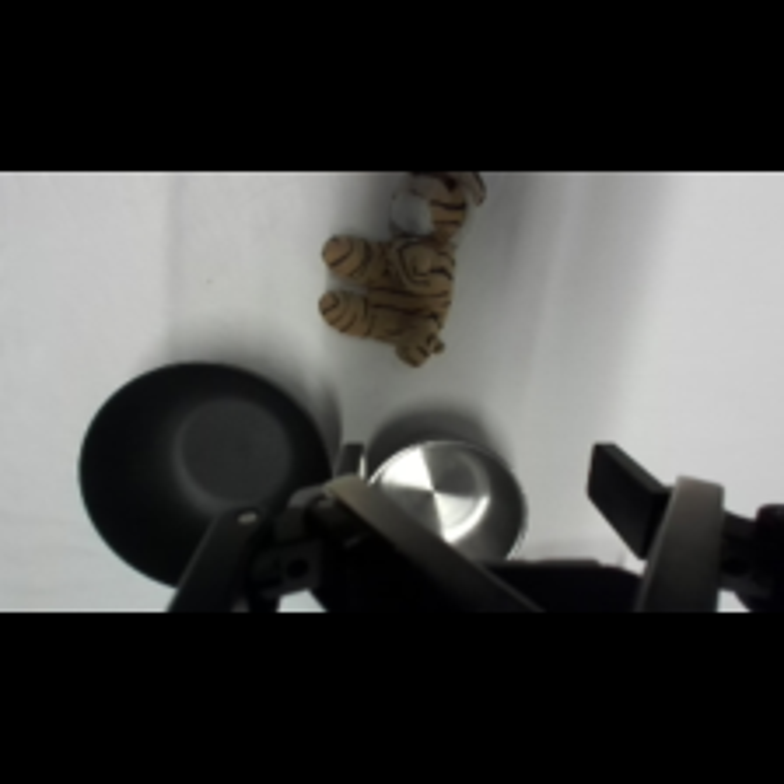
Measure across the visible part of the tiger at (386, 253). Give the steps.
Physical size ≈ 9.2 cm
Edge pixels: (329, 238), (454, 272)
Size in pixels = √((454 - 329)² + (272 - 238)²) = 130 px
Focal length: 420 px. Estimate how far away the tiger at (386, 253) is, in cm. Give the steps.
Depth = focal length · physical size / size in pixels = 420 · 9.2 / 130 = 29.7 cm
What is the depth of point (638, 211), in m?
0.335
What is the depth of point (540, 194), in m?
0.328
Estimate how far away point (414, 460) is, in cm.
36.4
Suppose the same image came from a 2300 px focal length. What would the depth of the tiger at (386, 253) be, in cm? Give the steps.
Depth = focal length · physical size / size in pixels = 2300 · 9.2 / 130 = 162.8 cm
